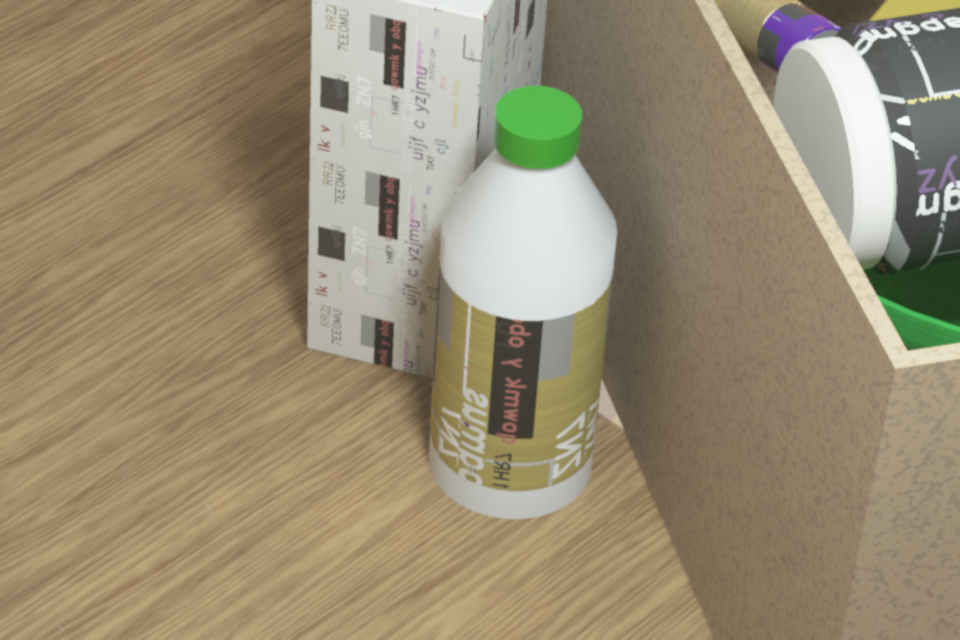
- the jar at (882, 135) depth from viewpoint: 95.5 cm
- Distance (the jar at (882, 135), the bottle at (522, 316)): 15.2 cm
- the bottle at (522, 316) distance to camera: 103.3 cm
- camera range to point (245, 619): 105.9 cm
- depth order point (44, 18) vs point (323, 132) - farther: point (44, 18)
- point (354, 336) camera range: 115.4 cm
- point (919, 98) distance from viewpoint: 95.6 cm
